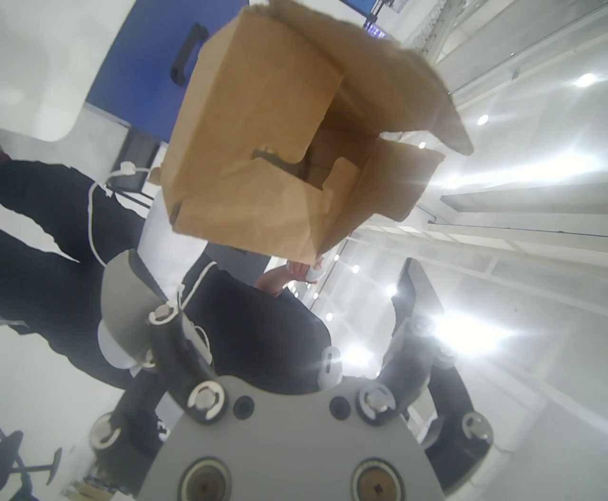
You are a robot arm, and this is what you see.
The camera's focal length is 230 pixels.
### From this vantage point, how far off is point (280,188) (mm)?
roughly 105 millimeters

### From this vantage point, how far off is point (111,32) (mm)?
roughly 387 millimeters

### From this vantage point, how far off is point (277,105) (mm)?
roughly 79 millimeters

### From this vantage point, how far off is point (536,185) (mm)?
roughly 3929 millimeters

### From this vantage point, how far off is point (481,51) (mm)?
roughly 4047 millimeters

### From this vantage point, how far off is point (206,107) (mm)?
roughly 76 millimeters

